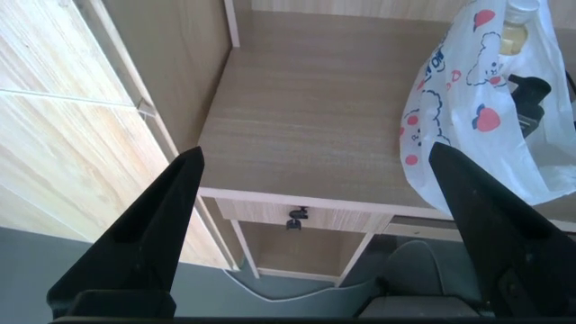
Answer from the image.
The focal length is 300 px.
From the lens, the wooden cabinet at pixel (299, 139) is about 19.0 in away.
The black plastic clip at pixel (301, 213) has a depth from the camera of 18.2 in.
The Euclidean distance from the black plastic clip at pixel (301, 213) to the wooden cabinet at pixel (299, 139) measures 4.7 in.
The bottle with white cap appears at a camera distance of 17.5 in.
